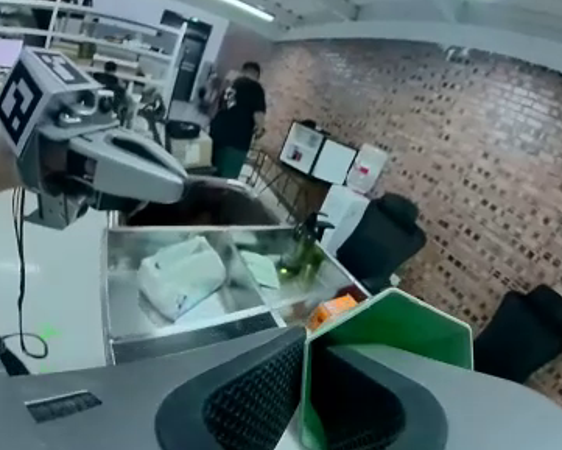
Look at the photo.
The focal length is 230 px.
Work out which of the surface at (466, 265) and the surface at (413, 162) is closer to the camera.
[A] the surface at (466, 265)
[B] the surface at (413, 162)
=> [A]
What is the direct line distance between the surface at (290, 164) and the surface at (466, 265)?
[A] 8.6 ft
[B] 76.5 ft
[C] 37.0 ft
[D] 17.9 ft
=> [A]
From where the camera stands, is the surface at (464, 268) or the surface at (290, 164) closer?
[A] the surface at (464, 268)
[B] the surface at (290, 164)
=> [A]
